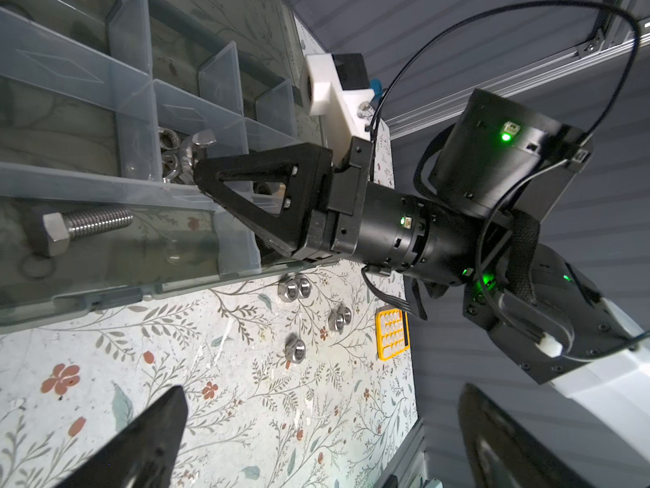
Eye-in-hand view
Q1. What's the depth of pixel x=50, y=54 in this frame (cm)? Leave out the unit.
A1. 14.3

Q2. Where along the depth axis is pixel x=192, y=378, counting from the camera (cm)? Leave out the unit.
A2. 22.7

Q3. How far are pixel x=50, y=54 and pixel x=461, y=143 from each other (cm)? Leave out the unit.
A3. 23.5

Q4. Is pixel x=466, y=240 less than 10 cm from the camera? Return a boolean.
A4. false

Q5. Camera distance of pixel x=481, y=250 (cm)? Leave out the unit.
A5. 18.0

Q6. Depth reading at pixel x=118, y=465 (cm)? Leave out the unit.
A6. 6.4

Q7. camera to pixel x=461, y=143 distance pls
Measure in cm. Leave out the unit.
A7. 17.3

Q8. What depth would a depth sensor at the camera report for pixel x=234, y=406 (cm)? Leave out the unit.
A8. 25.6

